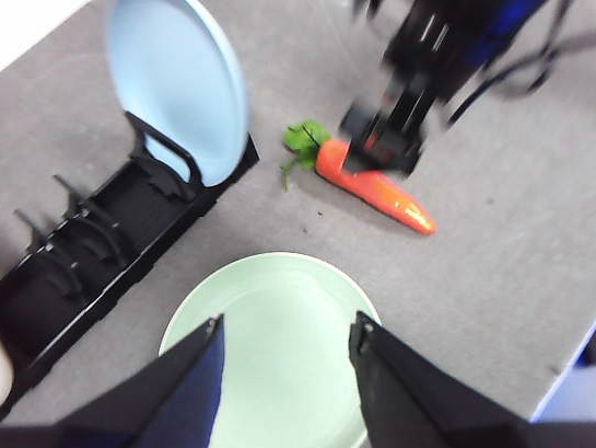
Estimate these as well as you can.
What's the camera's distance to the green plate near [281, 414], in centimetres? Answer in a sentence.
The picture puts the green plate near [281, 414] at a depth of 41.7 cm.
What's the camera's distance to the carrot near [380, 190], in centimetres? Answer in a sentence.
The picture puts the carrot near [380, 190] at a depth of 48.2 cm.
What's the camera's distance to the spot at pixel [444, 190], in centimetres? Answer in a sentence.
The picture puts the spot at pixel [444, 190] at a depth of 50.0 cm.
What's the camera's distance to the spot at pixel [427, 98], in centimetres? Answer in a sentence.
The picture puts the spot at pixel [427, 98] at a depth of 31.3 cm.
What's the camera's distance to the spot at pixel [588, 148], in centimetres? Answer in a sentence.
The picture puts the spot at pixel [588, 148] at a depth of 49.6 cm.
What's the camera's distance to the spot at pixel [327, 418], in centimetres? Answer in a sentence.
The picture puts the spot at pixel [327, 418] at a depth of 41.0 cm.
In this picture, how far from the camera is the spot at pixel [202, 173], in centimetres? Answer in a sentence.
The spot at pixel [202, 173] appears at a camera distance of 50.6 cm.
